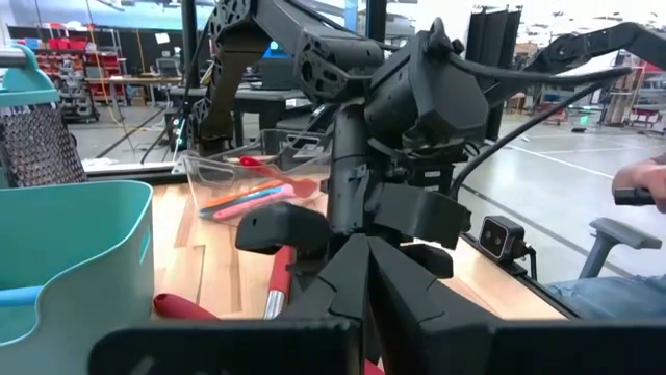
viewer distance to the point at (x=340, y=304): 6.3 cm
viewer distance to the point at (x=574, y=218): 241.3 cm
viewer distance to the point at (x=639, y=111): 446.2 cm
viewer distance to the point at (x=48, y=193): 31.5 cm
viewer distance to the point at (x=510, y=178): 309.9 cm
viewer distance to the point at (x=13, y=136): 39.6 cm
